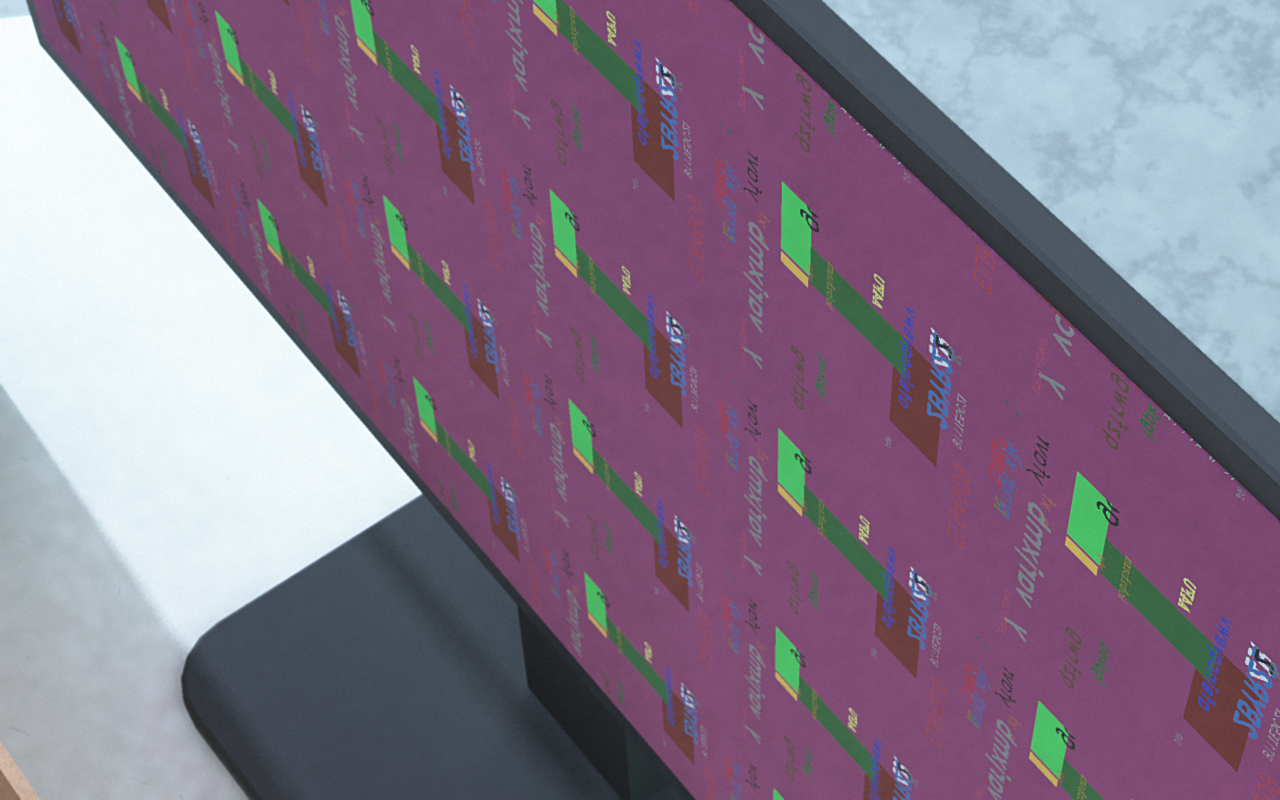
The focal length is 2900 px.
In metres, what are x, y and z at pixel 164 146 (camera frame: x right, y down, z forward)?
(-0.148, -0.079, 0.901)

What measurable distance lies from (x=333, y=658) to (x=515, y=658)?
0.192 feet

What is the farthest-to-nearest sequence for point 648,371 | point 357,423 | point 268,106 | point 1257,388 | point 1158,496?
point 1257,388 → point 357,423 → point 268,106 → point 648,371 → point 1158,496

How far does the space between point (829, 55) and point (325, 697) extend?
0.48m

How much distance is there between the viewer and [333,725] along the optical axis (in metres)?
0.92

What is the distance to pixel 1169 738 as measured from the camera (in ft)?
1.70

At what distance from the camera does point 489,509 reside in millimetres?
811

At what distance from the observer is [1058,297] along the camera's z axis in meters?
0.47

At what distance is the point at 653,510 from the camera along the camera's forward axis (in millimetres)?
691

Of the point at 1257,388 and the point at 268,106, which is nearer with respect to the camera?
the point at 268,106

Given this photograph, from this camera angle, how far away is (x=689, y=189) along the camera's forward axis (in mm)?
568

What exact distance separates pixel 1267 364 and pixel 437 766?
3.132ft

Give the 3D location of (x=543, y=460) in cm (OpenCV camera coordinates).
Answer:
(-2.5, 1.6, 74.4)

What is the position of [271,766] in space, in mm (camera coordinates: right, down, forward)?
(-115, 115, 909)

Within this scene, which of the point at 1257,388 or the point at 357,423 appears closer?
the point at 357,423

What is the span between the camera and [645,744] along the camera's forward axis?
2.648 ft

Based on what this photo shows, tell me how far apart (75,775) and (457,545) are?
14.3 cm

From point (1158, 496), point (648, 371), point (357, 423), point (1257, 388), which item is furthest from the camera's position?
point (1257, 388)

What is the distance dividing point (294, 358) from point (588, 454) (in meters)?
0.32

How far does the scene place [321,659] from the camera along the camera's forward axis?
36.61 inches

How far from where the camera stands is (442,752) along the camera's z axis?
910 mm

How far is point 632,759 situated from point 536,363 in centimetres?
20.3

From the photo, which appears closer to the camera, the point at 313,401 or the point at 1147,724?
the point at 1147,724
